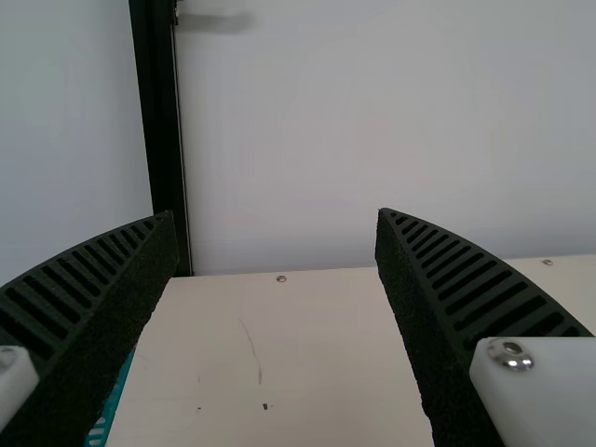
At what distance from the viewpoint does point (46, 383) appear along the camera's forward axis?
6.9 cm

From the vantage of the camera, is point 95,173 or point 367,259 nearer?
point 95,173

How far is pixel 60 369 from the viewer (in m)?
0.07

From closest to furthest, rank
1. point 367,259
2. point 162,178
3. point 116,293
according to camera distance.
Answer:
point 116,293 → point 162,178 → point 367,259

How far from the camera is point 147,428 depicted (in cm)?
31.0

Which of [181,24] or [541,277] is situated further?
[541,277]

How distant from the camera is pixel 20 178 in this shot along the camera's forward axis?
1.569ft

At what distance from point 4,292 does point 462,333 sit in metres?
0.10

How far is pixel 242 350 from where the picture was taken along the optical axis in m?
0.40

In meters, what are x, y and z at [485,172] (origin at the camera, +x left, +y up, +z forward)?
(-0.300, 0.072, 0.577)

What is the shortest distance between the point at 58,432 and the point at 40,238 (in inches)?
21.42

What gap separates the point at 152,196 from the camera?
481 mm

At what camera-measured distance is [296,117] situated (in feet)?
1.65

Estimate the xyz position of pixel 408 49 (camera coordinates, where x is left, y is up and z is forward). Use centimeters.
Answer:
(-14.9, 22.6, 48.7)

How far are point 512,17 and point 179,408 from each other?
2.038ft

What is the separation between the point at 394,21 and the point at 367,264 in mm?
361

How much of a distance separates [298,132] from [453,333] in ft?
1.50

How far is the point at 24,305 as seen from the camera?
0.275ft

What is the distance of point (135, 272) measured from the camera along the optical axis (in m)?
0.10

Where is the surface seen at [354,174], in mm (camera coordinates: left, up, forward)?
(-84, 64, 547)

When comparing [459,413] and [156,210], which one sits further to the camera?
[156,210]

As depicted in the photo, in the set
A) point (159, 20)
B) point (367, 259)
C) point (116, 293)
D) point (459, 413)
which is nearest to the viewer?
point (459, 413)

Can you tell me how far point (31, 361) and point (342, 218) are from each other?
51.8 centimetres
